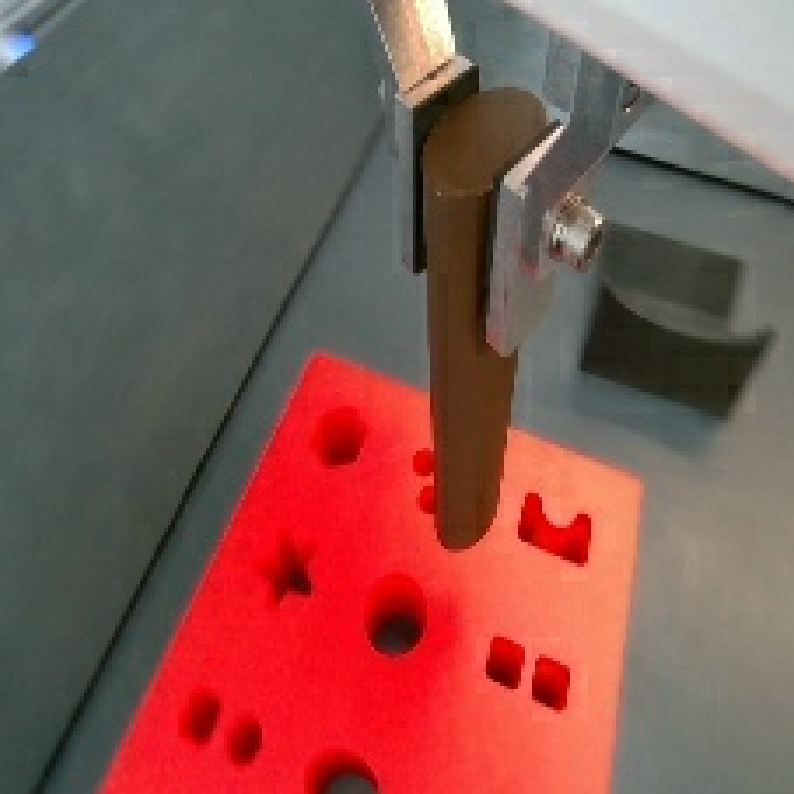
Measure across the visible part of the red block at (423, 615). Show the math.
True size ≈ 23.6 cm
Edge pixels: (199, 592), (623, 637)
Size in pixels = √((623 − 199)² + (637 − 592)²) = 426 px
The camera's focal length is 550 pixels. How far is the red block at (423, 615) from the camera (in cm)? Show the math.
Depth = focal length × true size / size in pixels = 550 × 23.6 / 426 = 30.5 cm
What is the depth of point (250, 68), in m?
0.468
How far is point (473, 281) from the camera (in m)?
0.131
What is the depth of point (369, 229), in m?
0.522
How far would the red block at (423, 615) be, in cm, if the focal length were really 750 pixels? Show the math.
Depth = focal length × true size / size in pixels = 750 × 23.6 / 426 = 41.5 cm
